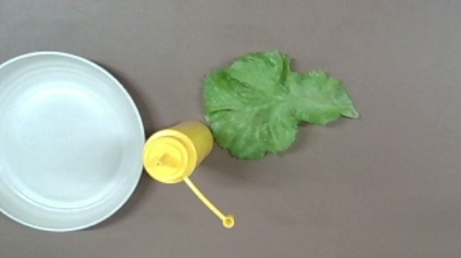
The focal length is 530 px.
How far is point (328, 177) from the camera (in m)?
0.61
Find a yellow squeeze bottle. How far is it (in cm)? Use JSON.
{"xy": [174, 151], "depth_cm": 45.0}
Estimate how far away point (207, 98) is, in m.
0.58
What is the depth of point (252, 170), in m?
0.61
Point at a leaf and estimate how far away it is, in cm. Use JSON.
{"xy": [259, 101], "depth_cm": 58.3}
